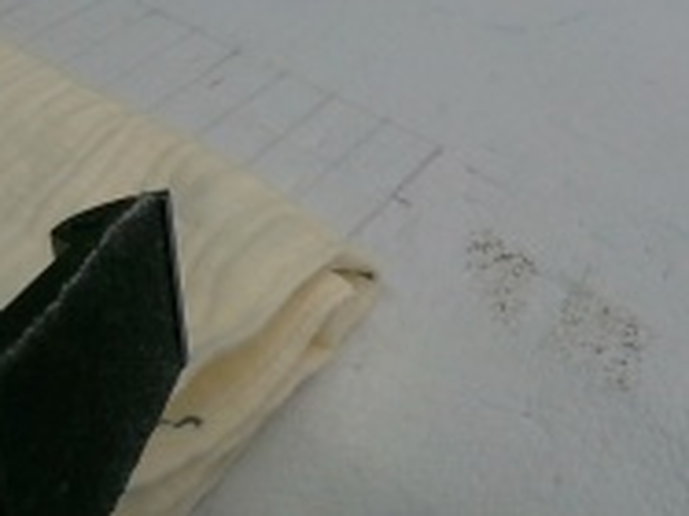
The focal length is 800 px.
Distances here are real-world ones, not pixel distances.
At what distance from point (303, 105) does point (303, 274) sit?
3.48 inches

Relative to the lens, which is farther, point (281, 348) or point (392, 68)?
point (392, 68)

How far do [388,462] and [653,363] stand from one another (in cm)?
6.4

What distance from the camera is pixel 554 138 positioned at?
227 mm

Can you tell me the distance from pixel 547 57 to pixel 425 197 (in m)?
0.077

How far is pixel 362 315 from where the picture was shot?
0.619ft

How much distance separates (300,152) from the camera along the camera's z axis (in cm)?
22.6

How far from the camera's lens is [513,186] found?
215 mm

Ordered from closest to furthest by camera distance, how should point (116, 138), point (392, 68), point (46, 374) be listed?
1. point (46, 374)
2. point (116, 138)
3. point (392, 68)

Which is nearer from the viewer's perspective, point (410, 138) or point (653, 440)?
point (653, 440)

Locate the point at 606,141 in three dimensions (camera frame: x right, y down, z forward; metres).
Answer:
(0.076, -0.034, 0.225)

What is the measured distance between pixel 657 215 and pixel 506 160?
0.143 ft

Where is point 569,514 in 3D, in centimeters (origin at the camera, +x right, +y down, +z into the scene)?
(4.4, 5.0, 15.6)

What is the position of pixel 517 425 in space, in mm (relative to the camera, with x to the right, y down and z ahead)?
(37, 35, 169)

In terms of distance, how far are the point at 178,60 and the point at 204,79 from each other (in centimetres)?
1.4

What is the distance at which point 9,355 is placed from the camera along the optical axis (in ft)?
0.227

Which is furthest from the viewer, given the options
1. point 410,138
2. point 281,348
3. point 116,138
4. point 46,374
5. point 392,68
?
point 392,68

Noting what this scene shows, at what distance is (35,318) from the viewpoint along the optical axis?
0.243 feet

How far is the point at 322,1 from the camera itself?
10.88 inches

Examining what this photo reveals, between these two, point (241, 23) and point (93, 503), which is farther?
point (241, 23)

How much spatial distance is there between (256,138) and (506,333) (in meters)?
0.093

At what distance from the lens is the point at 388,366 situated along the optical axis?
0.180m

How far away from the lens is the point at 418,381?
177mm
